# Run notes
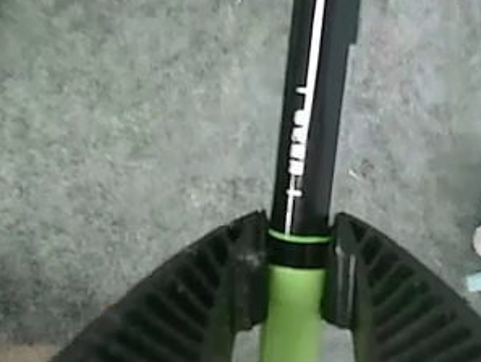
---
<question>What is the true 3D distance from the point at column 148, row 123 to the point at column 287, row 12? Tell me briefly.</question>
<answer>approx 0.053 m</answer>
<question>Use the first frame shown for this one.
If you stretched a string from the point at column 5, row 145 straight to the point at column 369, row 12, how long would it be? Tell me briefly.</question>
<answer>Roughly 0.115 m in a straight line.</answer>
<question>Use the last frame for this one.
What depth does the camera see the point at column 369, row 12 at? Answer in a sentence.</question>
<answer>That's 0.212 m.</answer>
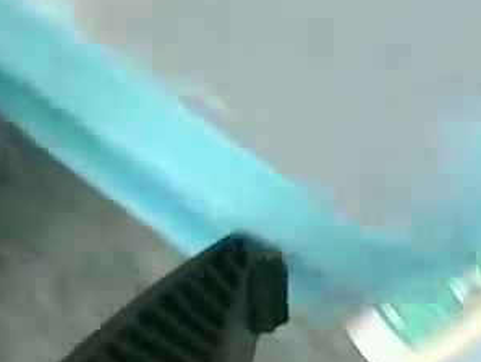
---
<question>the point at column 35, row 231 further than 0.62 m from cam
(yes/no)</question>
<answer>no</answer>
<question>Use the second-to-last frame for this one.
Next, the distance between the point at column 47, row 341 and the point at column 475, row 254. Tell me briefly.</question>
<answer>Somewhere around 0.138 m.</answer>
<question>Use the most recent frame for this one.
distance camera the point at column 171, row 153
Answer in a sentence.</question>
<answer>It's 0.140 m away.</answer>
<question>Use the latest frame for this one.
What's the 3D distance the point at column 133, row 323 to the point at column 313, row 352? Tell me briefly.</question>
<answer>~0.163 m</answer>
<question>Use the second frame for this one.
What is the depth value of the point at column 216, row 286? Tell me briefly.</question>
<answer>Depth: 0.114 m.</answer>
